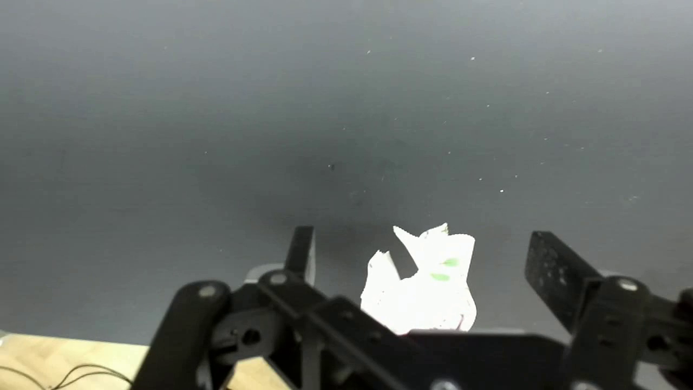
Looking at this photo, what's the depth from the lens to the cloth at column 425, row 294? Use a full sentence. Along the camera's viewing axis, the cloth at column 425, row 294 is 33.1 cm out.
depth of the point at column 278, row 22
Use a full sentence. The distance from the camera to the point at column 278, row 22 comes out to 45.7 cm.
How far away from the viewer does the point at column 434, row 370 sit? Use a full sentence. In this image, the depth of the point at column 434, row 370 is roughly 7.3 cm.
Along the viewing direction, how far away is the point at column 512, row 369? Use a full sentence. The point at column 512, row 369 lies at roughly 8.5 cm from the camera.
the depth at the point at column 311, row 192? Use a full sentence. From the lens, the point at column 311, row 192 is about 53.4 cm away.
